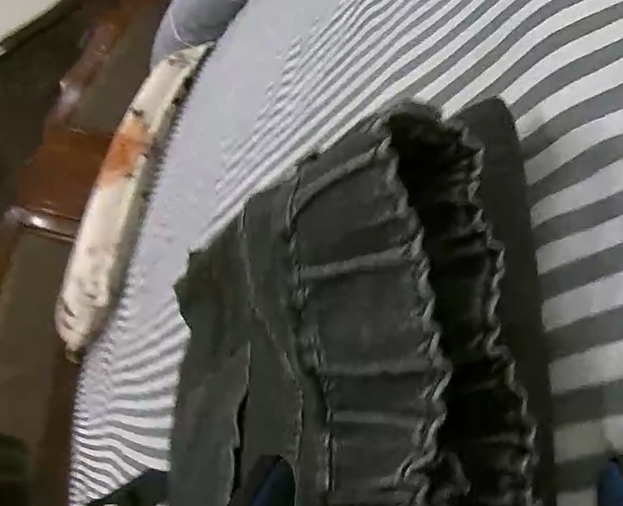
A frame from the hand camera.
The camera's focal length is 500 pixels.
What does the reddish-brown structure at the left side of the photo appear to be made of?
It appears to be made of wood.
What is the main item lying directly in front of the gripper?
A dark grey garment
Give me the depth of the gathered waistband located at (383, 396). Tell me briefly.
Somewhere near 11.7 centimetres.
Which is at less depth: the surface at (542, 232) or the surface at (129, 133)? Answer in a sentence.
The surface at (542, 232) is closer.
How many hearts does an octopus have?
Three hearts
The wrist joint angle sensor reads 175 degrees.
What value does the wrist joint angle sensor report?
The wrist joint angle sensor reports 175 degrees.
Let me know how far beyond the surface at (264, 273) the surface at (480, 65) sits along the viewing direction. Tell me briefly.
Something like 3.6 centimetres.
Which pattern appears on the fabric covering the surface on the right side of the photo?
Stripes
